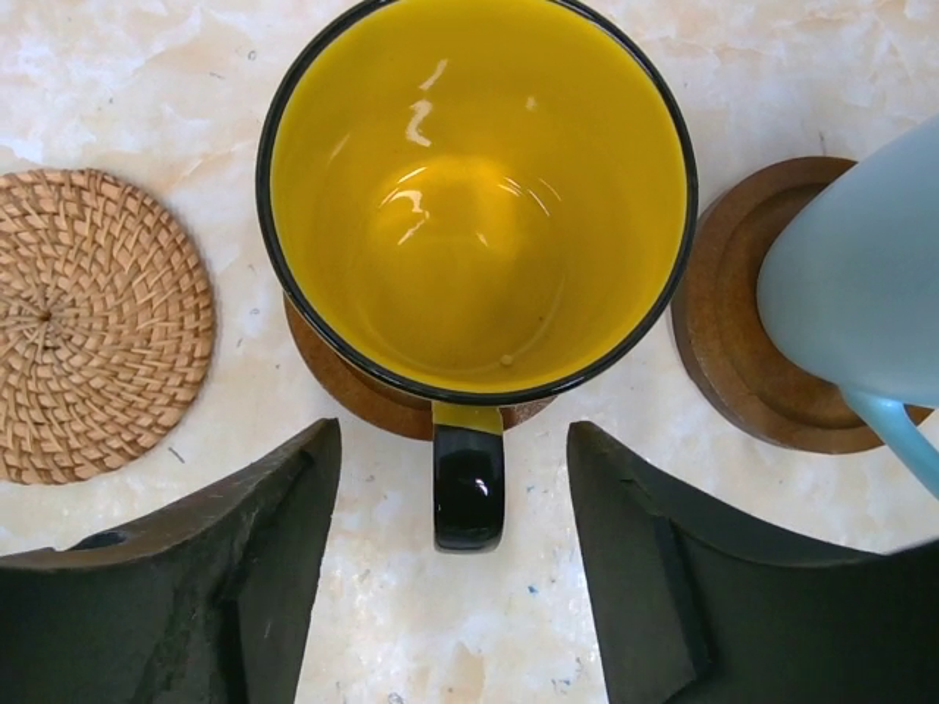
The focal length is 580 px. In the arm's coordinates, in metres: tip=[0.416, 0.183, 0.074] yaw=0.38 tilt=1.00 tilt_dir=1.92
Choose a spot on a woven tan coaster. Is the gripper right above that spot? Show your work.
Woven tan coaster: at (106, 292)
Going straight down, the gripper lands at: (455, 434)
Offset right in the picture ≈ -0.116 m
Offset up in the picture ≈ 0.047 m
Picture right, in the arm's axes = (cos(yaw), sin(yaw)) = (cos(0.38), sin(0.38)) = (0.929, 0.371)
Picture up, in the arm's axes = (-sin(yaw), cos(yaw)) = (-0.371, 0.929)
Move = offset right × picture right + offset up × picture up = -0.116 × (0.929, 0.371) + 0.047 × (-0.371, 0.929) = (-0.125, 0.001) m
New position = tip + move = (0.416, 0.183) + (-0.125, 0.001) = (0.291, 0.184) m
Distance to move = √((-0.125)² + 0.001²) = 0.125 m
Lined up (within 0.02 m)? 0.125 ≥ 0.02, so no
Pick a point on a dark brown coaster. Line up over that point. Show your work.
Dark brown coaster: at (757, 389)
Going straight down, the gripper lands at: (455, 434)
Offset right in the picture ≈ 0.110 m
Offset up in the picture ≈ 0.015 m
Picture right, in the arm's axes = (cos(yaw), sin(yaw)) = (cos(0.38), sin(0.38)) = (0.929, 0.371)
Picture up, in the arm's axes = (-sin(yaw), cos(yaw)) = (-0.371, 0.929)
Move = offset right × picture right + offset up × picture up = 0.110 × (0.929, 0.371) + 0.015 × (-0.371, 0.929) = (0.097, 0.055) m
New position = tip + move = (0.416, 0.183) + (0.097, 0.055) = (0.513, 0.238) m
Distance to move = √(0.097² + 0.055²) = 0.112 m
Lined up already (within 0.02 m)? 0.112 ≥ 0.02, so no
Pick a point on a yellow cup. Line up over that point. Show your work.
Yellow cup: at (477, 182)
Going straight down, the gripper lands at: (455, 434)
Offset right in the picture ≈ 0.008 m
Offset up in the picture ≈ 0.083 m
Picture right, in the arm's axes = (cos(yaw), sin(yaw)) = (cos(0.38), sin(0.38)) = (0.929, 0.371)
Picture up, in the arm's axes = (-sin(yaw), cos(yaw)) = (-0.371, 0.929)
Move = offset right × picture right + offset up × picture up = 0.008 × (0.929, 0.371) + 0.083 × (-0.371, 0.929) = (-0.023, 0.080) m
New position = tip + move = (0.416, 0.183) + (-0.023, 0.080) = (0.393, 0.263) m
Distance to move = √((-0.023)² + 0.080²) = 0.083 m
Lined up already (within 0.02 m)? 0.083 ≥ 0.02, so no
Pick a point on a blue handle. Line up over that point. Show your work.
Blue handle: at (885, 414)
Going straight down, the gripper lands at: (455, 434)
Offset right in the picture ≈ 0.134 m
Offset up in the picture ≈ 0.006 m
Picture right, in the arm's axes = (cos(yaw), sin(yaw)) = (cos(0.38), sin(0.38)) = (0.929, 0.371)
Picture up, in the arm's axes = (-sin(yaw), cos(yaw)) = (-0.371, 0.929)
Move = offset right × picture right + offset up × picture up = 0.134 × (0.929, 0.371) + 0.006 × (-0.371, 0.929) = (0.122, 0.055) m
New position = tip + move = (0.416, 0.183) + (0.122, 0.055) = (0.538, 0.238) m
Distance to move = √(0.122² + 0.055²) = 0.134 m
Lined up already (within 0.02 m)? 0.134 ≥ 0.02, so no
